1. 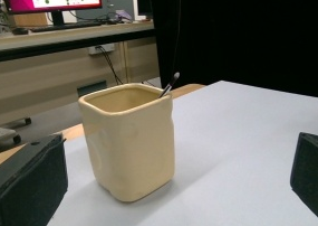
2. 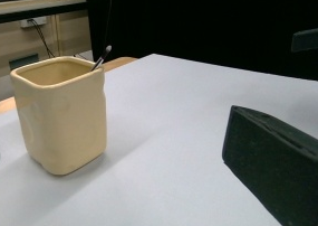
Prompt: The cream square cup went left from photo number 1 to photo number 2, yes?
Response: Yes

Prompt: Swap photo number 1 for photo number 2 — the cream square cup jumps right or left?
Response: Left

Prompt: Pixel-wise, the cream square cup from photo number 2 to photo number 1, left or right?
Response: Right

